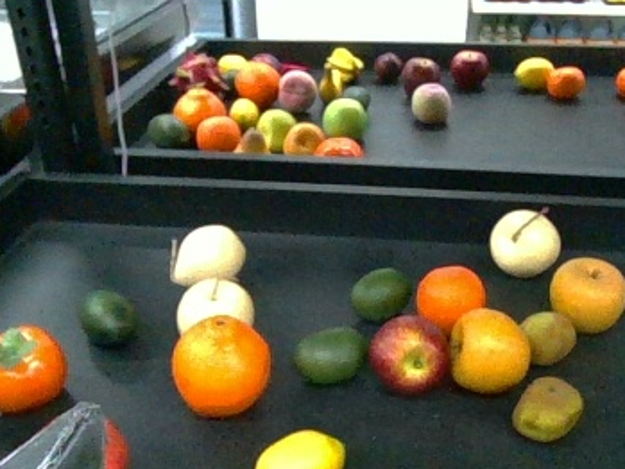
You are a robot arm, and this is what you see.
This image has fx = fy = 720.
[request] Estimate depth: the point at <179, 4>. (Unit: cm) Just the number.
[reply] 195.1
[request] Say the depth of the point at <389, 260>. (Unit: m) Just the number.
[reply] 0.978
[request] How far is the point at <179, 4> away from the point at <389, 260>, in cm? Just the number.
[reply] 125.6
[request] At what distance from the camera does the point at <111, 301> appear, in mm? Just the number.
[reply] 802
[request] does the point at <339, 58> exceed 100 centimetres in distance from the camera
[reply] Yes.
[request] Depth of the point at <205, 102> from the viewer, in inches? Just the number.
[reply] 54.1
